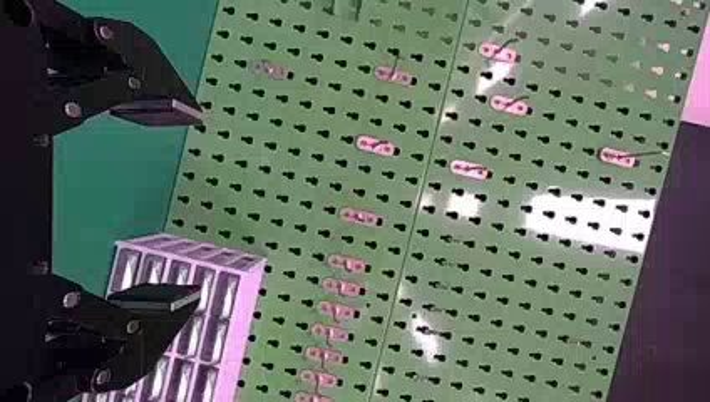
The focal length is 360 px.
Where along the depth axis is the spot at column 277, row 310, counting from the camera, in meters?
The spot at column 277, row 310 sits about 0.750 m away.
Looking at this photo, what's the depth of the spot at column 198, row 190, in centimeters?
I'd say 74.0 cm.
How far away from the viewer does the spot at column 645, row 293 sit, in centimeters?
Maybe 82.3 cm.
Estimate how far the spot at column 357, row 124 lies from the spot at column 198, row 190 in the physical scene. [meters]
It's about 0.353 m.
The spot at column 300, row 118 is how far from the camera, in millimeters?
Approximately 741 mm.
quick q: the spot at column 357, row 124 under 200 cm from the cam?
yes
